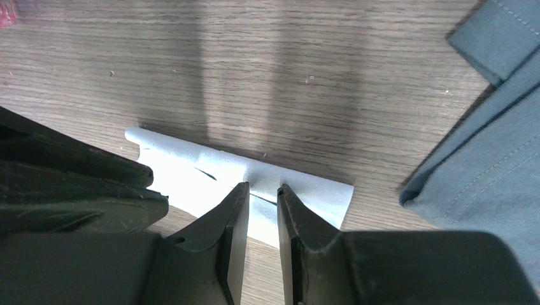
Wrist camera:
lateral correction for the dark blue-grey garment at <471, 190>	Right 3.6 inches
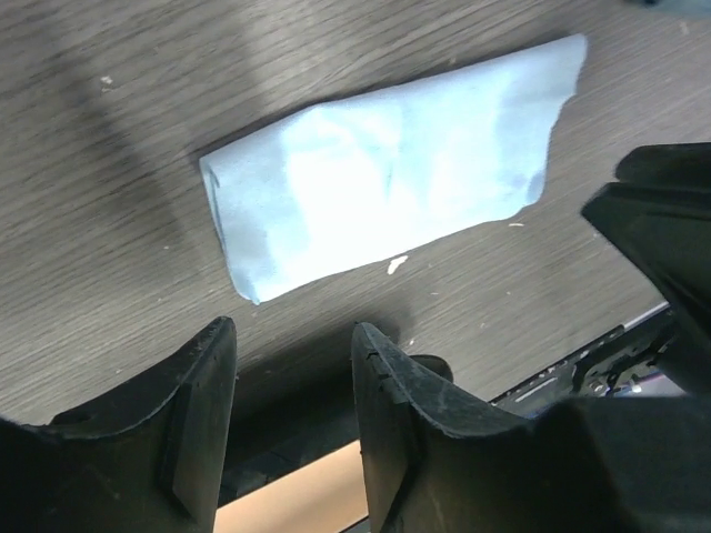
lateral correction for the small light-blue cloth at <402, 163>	Right 1.5 inches
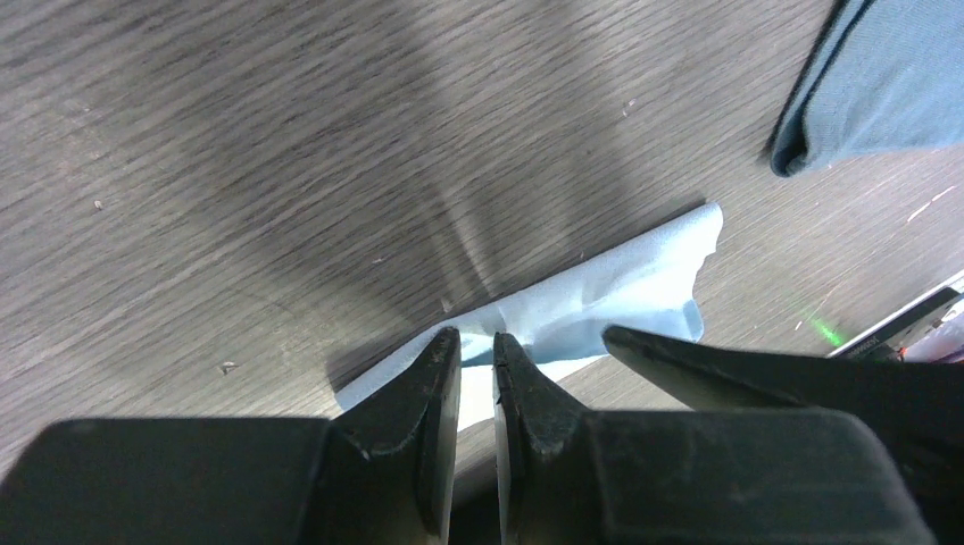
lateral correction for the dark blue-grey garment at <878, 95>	Right 5.2 inches
